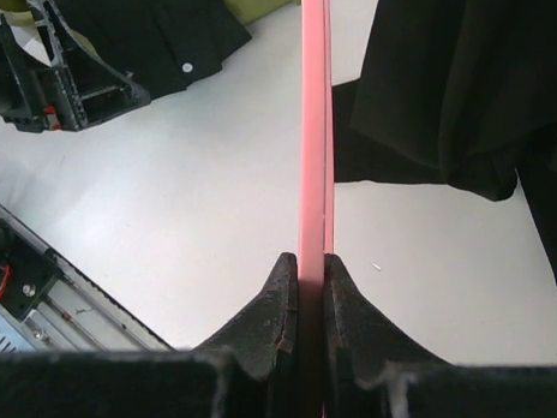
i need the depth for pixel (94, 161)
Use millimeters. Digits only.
617
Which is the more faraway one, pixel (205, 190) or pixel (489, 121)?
pixel (205, 190)
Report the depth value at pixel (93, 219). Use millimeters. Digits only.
581
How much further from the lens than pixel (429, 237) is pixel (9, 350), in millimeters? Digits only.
101
